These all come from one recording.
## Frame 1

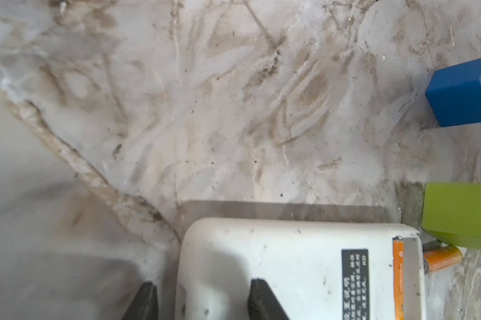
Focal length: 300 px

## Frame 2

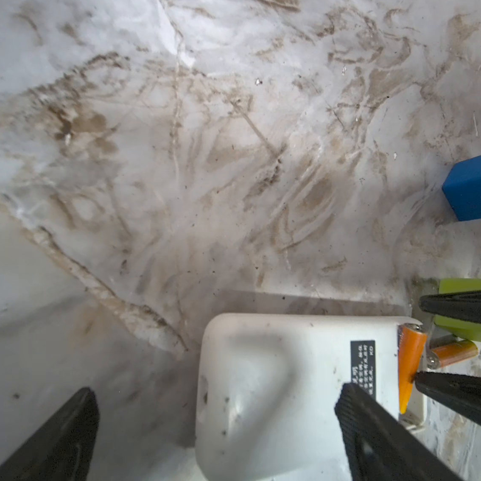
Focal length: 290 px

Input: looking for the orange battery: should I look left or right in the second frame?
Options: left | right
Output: right
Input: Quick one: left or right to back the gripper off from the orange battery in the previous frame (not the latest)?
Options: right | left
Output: left
